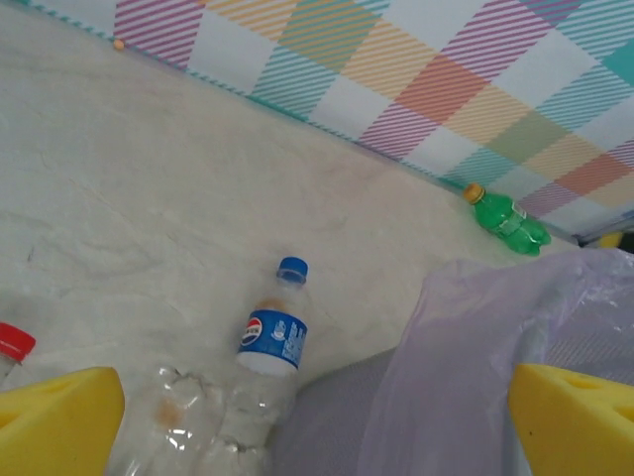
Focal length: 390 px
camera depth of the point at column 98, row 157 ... 38.3 cm
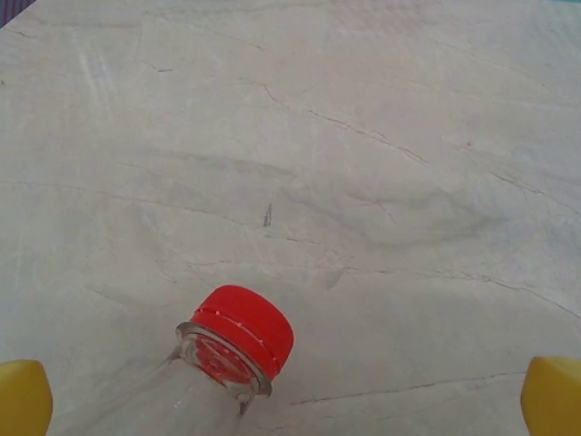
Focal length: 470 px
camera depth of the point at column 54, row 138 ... 24.2 cm
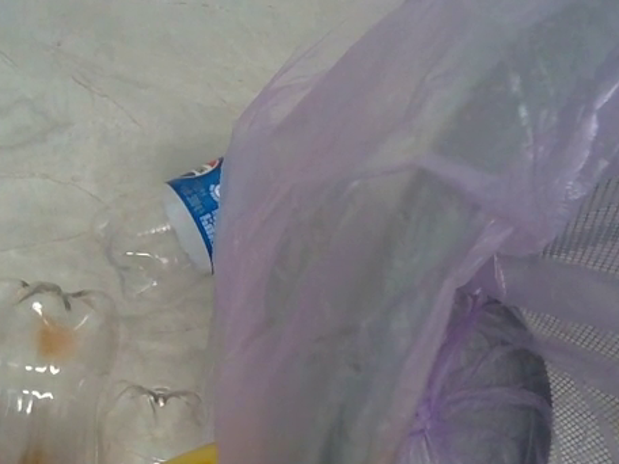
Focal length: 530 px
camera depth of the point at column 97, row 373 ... 29.3 cm
